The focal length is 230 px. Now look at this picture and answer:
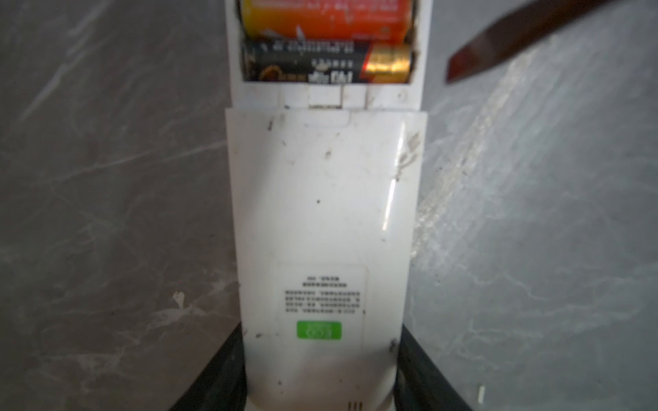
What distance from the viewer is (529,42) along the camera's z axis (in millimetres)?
69

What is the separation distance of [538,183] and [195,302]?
0.142 metres

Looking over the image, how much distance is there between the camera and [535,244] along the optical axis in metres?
0.083

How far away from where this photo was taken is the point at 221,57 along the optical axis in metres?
0.079

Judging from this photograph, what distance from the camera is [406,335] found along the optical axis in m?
0.082

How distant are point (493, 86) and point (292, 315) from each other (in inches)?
3.61

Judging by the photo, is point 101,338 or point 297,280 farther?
point 101,338

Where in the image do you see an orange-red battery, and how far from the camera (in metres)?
(327, 17), 0.060 metres

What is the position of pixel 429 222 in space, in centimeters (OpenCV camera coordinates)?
(4.0, 0.7, 8.5)

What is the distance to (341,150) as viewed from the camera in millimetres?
62

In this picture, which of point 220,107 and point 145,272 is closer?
point 220,107

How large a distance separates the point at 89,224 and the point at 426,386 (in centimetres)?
14.1

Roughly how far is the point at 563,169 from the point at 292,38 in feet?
0.309

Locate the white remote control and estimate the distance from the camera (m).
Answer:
[324, 199], 0.064 m

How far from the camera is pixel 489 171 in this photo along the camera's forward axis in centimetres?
7.8

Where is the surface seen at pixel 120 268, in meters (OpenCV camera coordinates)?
(-0.091, 0.028, 0.104)

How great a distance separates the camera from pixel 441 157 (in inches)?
3.11

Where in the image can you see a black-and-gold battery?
(309, 66)

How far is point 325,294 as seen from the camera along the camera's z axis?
69 millimetres
